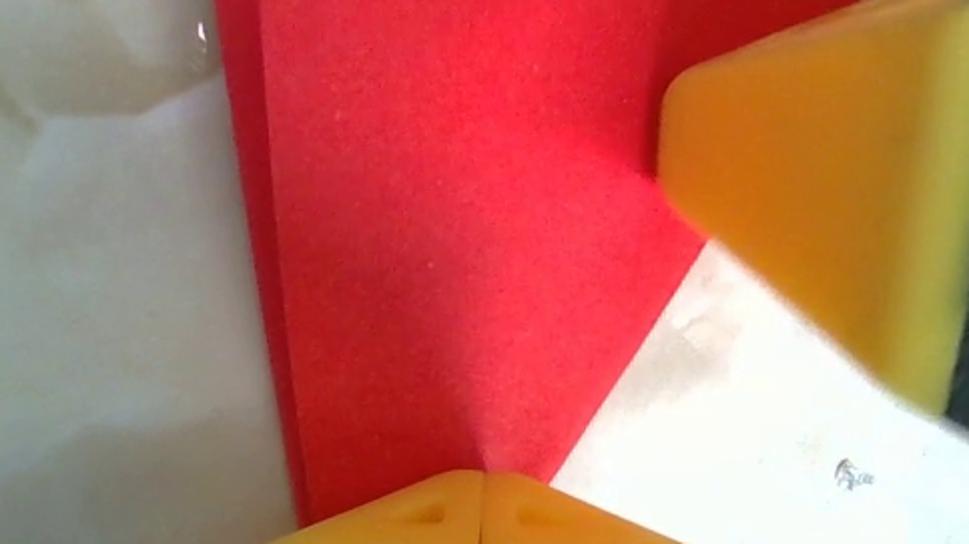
If I'm the end effector, what's the offset to the red sheet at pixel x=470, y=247 from my fingertips? Use mm.
Estimate: 2 millimetres left, 33 millimetres up and 5 millimetres forward.
